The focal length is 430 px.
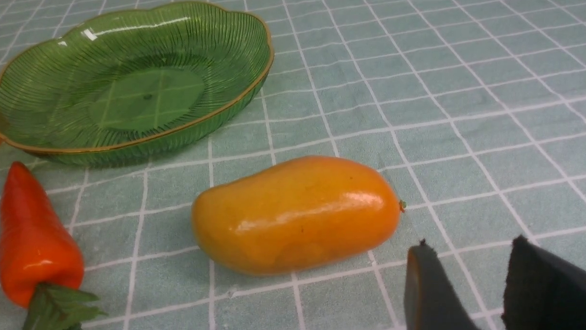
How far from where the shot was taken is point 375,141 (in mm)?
335

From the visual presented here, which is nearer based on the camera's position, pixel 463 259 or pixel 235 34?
pixel 463 259

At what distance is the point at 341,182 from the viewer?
0.235 m

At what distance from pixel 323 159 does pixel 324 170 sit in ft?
0.038

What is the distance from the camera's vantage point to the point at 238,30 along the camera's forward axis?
44.8cm

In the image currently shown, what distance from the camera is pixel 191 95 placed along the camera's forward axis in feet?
1.362

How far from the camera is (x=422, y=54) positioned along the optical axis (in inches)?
16.78

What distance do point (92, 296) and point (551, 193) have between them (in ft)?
0.928

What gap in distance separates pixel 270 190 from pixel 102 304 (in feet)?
0.388

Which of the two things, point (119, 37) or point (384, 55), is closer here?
point (384, 55)

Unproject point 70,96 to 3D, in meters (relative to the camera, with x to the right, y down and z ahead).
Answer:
(-0.214, -0.066, 0.427)

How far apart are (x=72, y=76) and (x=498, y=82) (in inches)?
15.91

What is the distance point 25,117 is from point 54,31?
0.239 m

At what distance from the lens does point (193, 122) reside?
1.057ft

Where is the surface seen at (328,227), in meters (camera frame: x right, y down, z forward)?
(0.019, 0.033, 0.228)

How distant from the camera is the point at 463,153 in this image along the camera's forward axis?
313mm

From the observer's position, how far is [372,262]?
9.93 inches

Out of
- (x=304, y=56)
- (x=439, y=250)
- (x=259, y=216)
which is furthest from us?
(x=304, y=56)

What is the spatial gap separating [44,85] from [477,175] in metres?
0.391

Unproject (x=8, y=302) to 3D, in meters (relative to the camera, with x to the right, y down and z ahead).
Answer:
(-0.169, 0.082, 0.260)

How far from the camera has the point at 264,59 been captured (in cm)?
38.7

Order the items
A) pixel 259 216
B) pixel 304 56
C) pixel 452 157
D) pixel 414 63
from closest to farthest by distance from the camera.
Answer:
pixel 259 216 < pixel 452 157 < pixel 414 63 < pixel 304 56

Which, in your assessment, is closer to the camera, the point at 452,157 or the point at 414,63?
the point at 452,157
